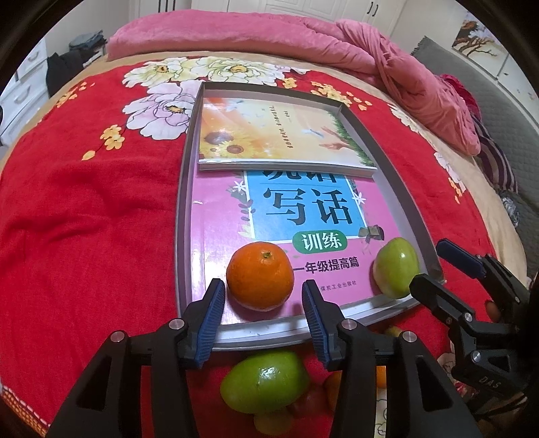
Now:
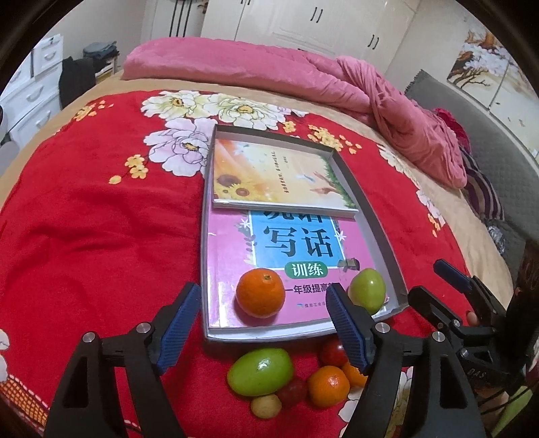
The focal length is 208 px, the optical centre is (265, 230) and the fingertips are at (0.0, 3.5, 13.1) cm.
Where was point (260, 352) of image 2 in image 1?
[260, 360]
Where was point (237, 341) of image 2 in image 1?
[232, 342]
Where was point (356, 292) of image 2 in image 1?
[385, 269]
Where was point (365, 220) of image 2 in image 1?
[386, 181]
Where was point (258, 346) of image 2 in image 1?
[261, 348]
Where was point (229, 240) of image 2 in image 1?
[219, 208]
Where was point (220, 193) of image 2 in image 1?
[206, 153]
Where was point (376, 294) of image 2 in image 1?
[410, 271]
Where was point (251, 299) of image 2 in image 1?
[247, 286]
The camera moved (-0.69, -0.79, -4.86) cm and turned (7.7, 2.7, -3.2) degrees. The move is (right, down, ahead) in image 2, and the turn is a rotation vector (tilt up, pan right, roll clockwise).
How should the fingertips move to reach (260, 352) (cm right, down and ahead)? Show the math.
Same point in image 1: (260, 360)
Lens distortion: large, but it mostly cancels out here
Corrected for the turn = (260, 360) rotated by (-7.7, -2.7, 3.2) degrees = (240, 402)
Shift in y = 402 - 352 = 50 px
Pixels from centre = 402 - 230 = 172 px
Depth = (focal length * move down - pixels from centre * move ahead) / shift = (208 * (-0.79) - 172 * (-4.86)) / 50 = (-164.32 - (-835.92)) / 50 = 671.6 / 50 = 13.4 cm
Right of the camera ≈ -0.3 cm
Down from the camera ≈ 9.0 cm
Offset = (right, down, depth) - fingertips = (-0.3, 9.0, 13.4) - (0.0, 3.5, 13.1) = (-0.3, 5.5, 0.3) cm
Would the fingertips close on that exact spot? no
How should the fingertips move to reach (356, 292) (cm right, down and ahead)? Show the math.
Same point in image 1: (385, 269)
Lens distortion: too large to triangulate
Depth ≈ 19.1 cm
Right of the camera ≈ 9.3 cm
Down from the camera ≈ 6.4 cm
Offset = (right, down, depth) - fingertips = (9.3, 6.4, 19.1) - (0.0, 3.5, 13.1) = (9.3, 2.9, 6.0) cm
Would the fingertips close on that exact spot? no
